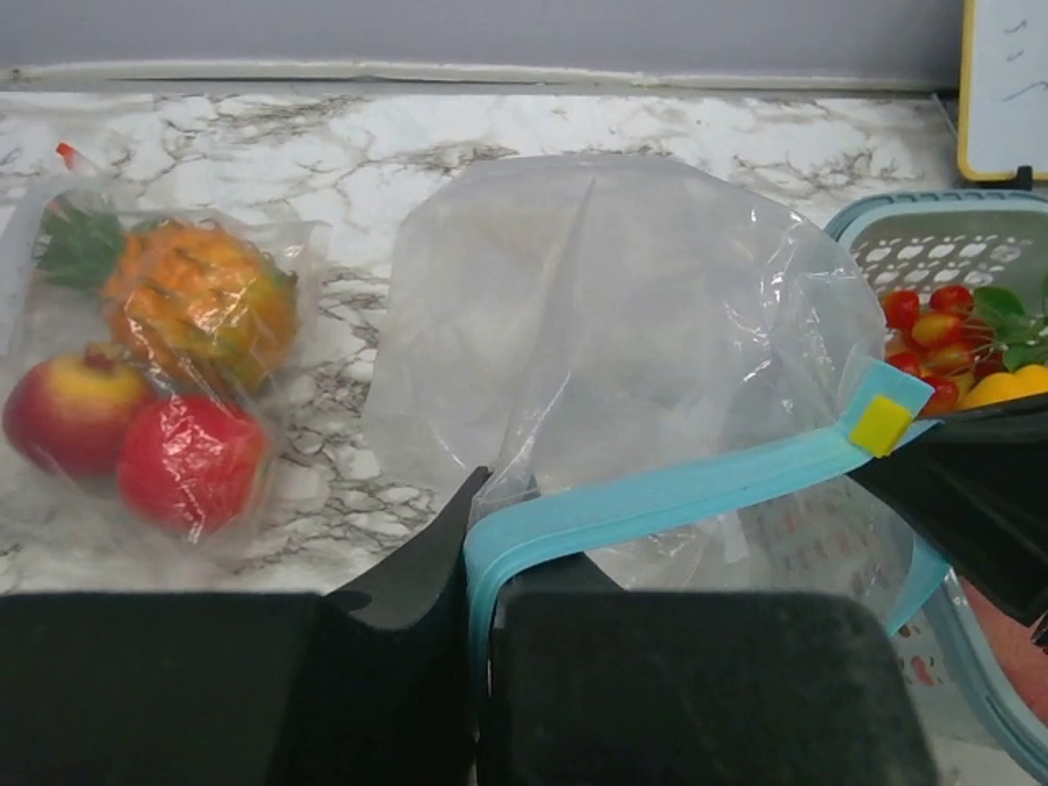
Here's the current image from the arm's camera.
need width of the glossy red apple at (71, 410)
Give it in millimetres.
64
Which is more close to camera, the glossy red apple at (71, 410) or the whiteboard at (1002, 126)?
glossy red apple
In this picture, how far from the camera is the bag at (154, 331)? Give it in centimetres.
34.8
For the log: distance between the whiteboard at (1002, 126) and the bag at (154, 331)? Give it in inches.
28.3
